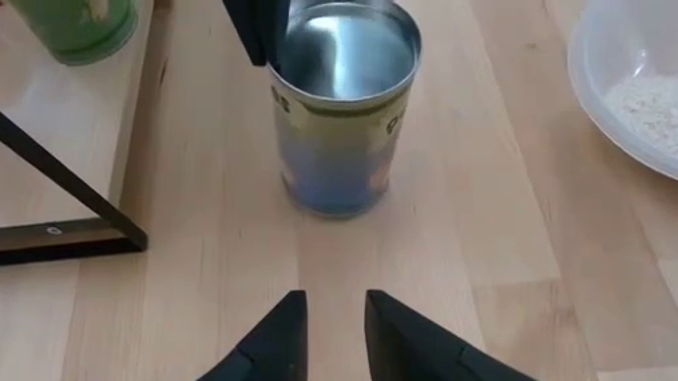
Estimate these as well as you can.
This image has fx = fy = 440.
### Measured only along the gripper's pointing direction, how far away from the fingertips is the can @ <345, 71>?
I'd say 9.9 centimetres.

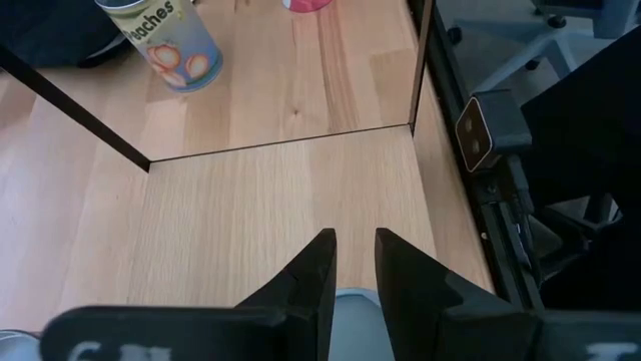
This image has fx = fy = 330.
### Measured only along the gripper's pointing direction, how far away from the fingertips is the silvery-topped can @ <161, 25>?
I'd say 19.8 centimetres.

